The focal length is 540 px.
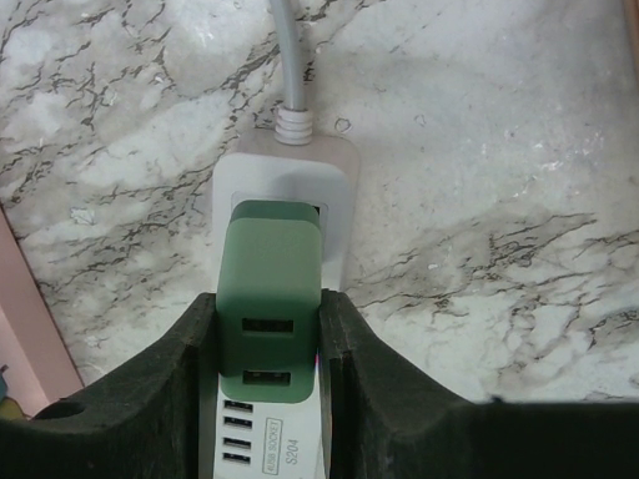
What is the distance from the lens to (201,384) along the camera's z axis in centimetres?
9.3

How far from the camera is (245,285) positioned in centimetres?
13.2

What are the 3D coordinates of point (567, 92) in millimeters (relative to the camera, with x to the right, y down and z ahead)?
(86, -51, 190)

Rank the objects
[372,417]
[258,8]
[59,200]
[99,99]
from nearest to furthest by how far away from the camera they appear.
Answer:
[372,417]
[258,8]
[99,99]
[59,200]

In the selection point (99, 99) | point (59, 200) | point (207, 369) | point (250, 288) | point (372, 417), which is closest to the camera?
point (372, 417)

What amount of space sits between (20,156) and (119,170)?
0.04m

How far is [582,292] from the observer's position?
22.1 centimetres

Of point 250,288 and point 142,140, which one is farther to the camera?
point 142,140

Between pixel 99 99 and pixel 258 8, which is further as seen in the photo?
pixel 99 99

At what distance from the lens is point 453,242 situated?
21.9 cm

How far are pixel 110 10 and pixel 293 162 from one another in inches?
3.61

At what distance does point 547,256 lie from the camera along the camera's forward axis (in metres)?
0.22

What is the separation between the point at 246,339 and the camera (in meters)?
0.13

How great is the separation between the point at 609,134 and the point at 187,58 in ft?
0.51

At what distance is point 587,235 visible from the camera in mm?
211

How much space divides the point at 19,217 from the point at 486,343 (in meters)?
0.21

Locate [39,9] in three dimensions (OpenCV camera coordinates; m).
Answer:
(-0.106, -0.087, 0.198)

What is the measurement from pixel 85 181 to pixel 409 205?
13.6 centimetres

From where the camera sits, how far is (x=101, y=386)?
0.08m

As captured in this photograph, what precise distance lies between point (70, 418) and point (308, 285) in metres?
0.07

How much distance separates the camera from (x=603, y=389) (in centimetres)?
24.0

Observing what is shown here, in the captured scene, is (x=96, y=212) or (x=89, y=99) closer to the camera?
(x=89, y=99)

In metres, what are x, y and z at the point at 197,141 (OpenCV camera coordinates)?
(-0.049, -0.039, 0.213)
